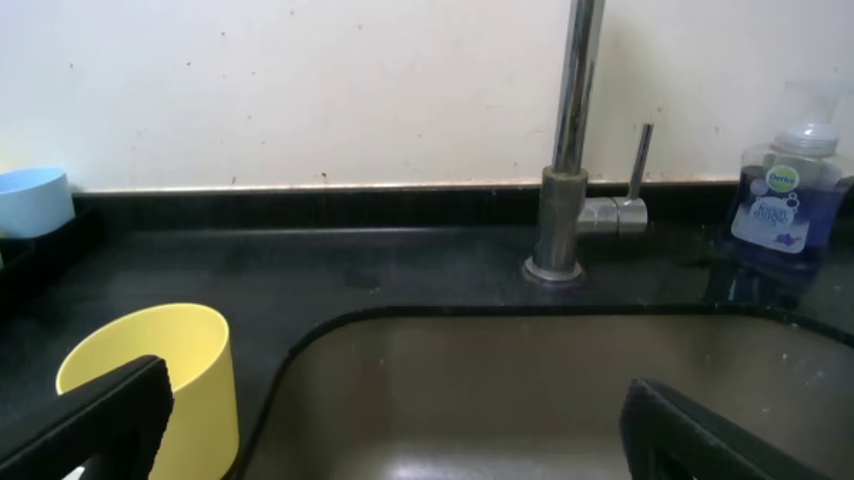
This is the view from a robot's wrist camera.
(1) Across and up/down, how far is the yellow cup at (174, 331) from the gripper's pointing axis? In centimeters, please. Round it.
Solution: Move the gripper 13cm left and 10cm down.
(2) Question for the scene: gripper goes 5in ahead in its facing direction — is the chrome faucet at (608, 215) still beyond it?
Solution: yes
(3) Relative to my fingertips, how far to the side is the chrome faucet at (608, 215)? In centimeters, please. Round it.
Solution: From here, 17cm right.
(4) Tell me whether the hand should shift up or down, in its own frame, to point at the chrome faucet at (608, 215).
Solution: It's down.
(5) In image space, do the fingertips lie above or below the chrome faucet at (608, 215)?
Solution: The fingertips appear below the chrome faucet at (608, 215) in the frame.
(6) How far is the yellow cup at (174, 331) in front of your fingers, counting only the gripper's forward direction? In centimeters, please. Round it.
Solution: Something like 13cm.
